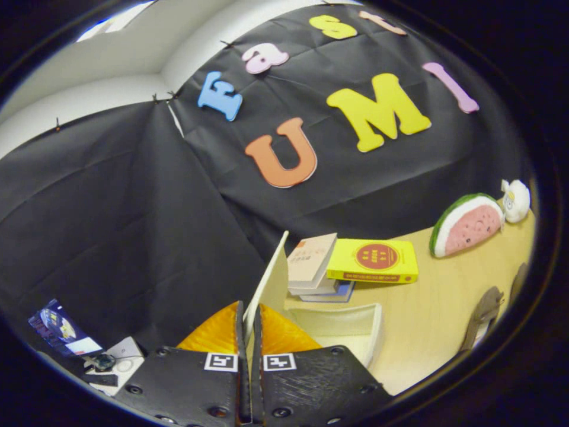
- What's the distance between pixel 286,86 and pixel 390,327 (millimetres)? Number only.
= 1051
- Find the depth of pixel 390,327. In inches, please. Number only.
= 12.7
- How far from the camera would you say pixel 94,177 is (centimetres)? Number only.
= 51.9
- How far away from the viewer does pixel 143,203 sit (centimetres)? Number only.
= 70.0
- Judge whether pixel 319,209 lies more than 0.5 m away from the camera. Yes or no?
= Yes
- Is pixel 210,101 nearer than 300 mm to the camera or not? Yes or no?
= No
